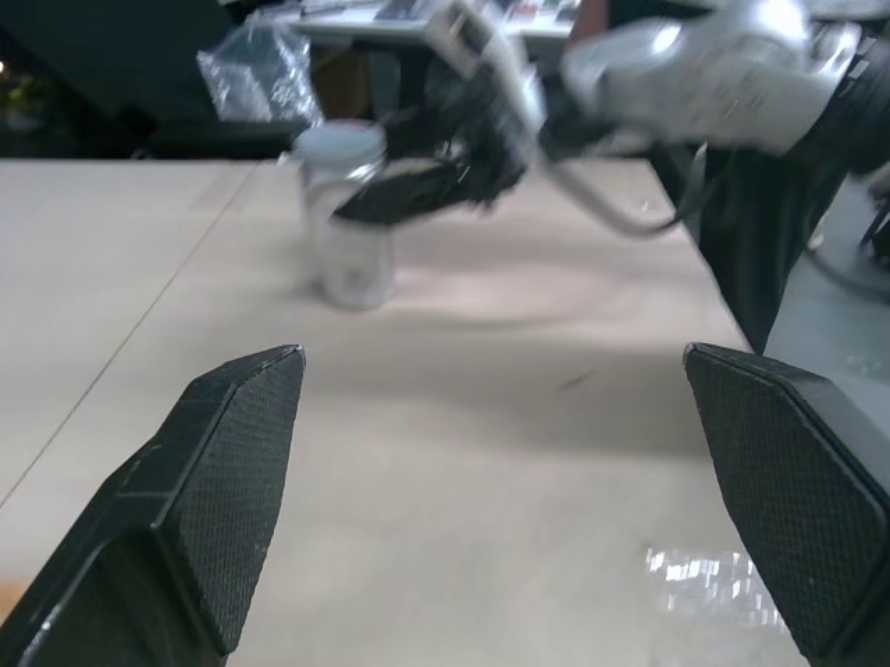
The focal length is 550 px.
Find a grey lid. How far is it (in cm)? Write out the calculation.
Location: (338, 145)
Opposite edges: (294, 145), (384, 145)
Size in the image = 384 - 294 = 90 px
Actual size ≈ 5.2 cm
Depth = focal length × actual size / size in the image = 550 × 5.2 / 90 = 31.8 cm
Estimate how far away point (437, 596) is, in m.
0.22
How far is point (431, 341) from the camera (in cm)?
33.9
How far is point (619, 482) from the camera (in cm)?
25.9
